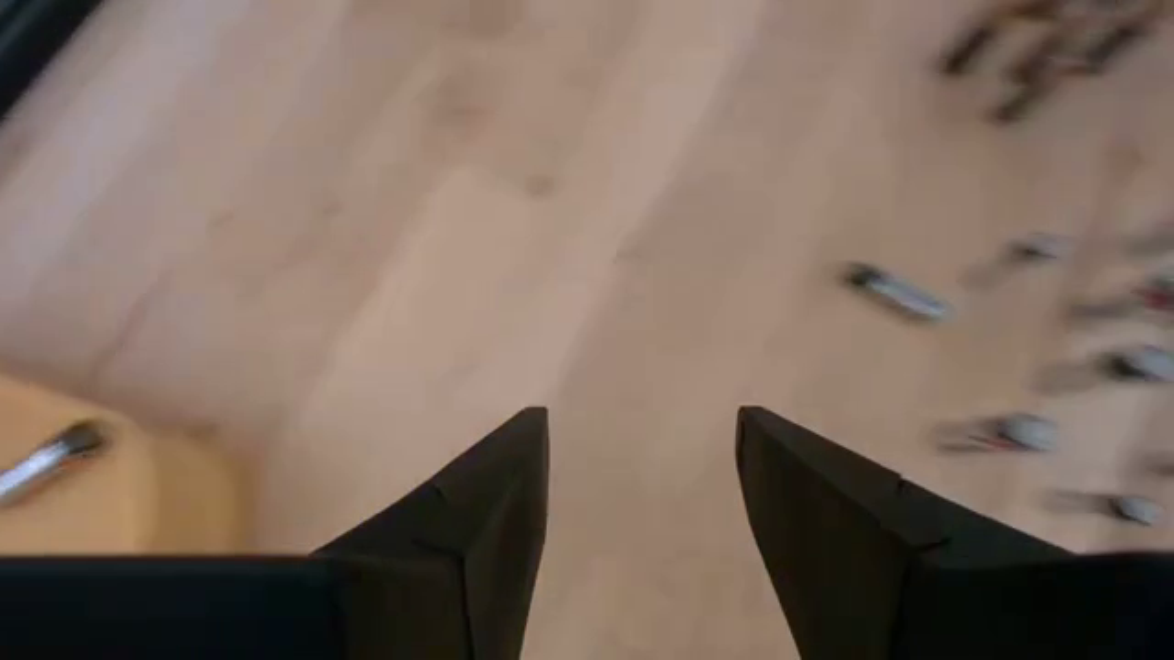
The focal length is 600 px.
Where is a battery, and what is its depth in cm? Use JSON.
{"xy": [890, 290], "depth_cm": 26.4}
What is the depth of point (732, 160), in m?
0.283
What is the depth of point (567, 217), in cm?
27.6
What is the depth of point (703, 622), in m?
0.239
